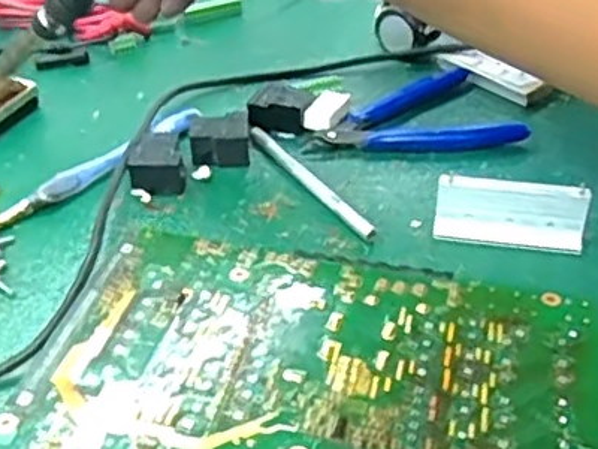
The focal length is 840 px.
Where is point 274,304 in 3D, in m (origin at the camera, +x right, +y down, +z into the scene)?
(-0.010, 0.031, 0.325)

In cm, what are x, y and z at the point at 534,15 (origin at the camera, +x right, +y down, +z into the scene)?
(10.5, -9.3, 37.7)

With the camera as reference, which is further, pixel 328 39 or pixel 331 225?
pixel 328 39

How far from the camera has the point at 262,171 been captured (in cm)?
46.3

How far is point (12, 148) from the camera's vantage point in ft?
1.613

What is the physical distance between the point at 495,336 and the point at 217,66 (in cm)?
31.9

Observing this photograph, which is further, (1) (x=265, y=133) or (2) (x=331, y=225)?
(1) (x=265, y=133)

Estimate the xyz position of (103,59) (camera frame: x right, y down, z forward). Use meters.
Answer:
(-0.133, -0.113, 0.574)

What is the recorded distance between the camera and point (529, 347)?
30.9 cm

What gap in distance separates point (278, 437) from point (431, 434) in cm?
5.0

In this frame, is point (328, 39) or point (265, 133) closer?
point (265, 133)

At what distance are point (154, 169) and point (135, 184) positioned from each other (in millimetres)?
15

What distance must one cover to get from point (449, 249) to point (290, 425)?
16.0 centimetres

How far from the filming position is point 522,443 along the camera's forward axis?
27.4 cm

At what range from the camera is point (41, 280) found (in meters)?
0.394

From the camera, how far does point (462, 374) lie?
0.298 metres

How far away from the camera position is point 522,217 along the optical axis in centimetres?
40.4

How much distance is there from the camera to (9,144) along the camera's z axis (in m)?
0.493

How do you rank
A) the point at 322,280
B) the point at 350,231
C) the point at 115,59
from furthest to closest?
1. the point at 115,59
2. the point at 350,231
3. the point at 322,280

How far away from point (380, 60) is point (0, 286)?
0.287 meters

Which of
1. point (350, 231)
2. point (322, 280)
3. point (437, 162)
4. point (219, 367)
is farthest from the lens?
point (437, 162)

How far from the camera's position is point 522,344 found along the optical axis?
31.0cm

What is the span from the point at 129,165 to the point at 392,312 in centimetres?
18.3
